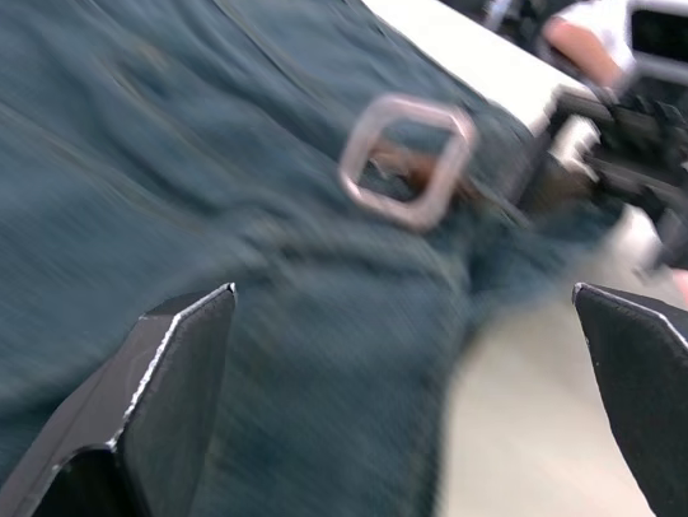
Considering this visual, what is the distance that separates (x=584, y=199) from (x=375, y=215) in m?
0.139

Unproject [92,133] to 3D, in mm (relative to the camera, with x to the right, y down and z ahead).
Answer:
(-87, -43, 177)

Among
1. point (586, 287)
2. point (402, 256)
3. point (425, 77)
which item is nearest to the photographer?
point (586, 287)

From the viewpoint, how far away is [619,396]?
0.083 meters

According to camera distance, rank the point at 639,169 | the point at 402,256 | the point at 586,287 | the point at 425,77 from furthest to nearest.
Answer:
the point at 425,77 > the point at 639,169 > the point at 402,256 > the point at 586,287

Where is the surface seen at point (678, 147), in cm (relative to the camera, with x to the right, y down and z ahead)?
(16.2, -5.4, 23.3)

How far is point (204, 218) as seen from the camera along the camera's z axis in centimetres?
16.7

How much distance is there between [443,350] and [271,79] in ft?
0.575

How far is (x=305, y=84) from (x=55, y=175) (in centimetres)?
15.5

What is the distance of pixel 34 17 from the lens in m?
0.203

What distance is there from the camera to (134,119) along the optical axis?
19.0 cm

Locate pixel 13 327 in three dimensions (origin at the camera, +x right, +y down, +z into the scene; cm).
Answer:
(-7.7, 1.6, 11.9)

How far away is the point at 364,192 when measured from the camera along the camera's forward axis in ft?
0.664

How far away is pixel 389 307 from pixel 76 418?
109 mm

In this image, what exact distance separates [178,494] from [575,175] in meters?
0.259

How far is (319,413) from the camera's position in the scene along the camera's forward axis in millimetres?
126

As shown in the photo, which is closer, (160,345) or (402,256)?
(160,345)

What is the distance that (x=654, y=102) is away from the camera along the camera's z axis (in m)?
0.235

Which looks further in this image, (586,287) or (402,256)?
(402,256)

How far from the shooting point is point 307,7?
1.261ft

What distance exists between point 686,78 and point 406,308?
0.190 m

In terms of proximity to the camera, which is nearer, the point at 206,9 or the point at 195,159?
the point at 195,159

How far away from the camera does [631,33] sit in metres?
0.232
